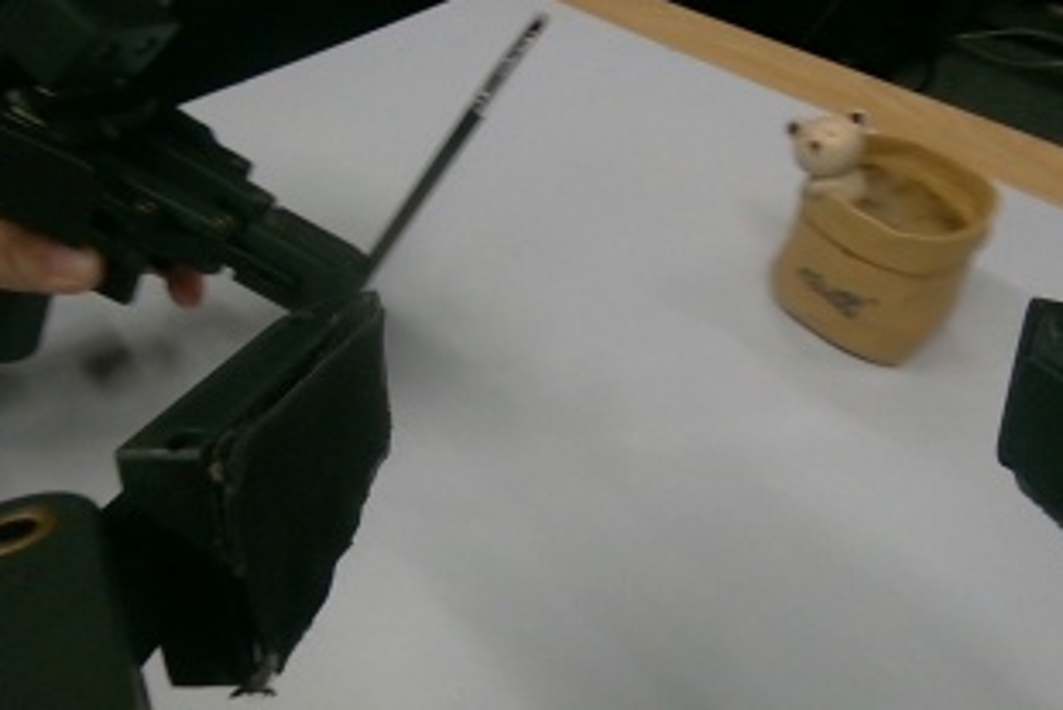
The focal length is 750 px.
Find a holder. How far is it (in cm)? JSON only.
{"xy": [882, 255], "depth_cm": 29.5}
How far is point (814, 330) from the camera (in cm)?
34.6
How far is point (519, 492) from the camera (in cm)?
29.6
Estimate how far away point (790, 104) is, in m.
0.498
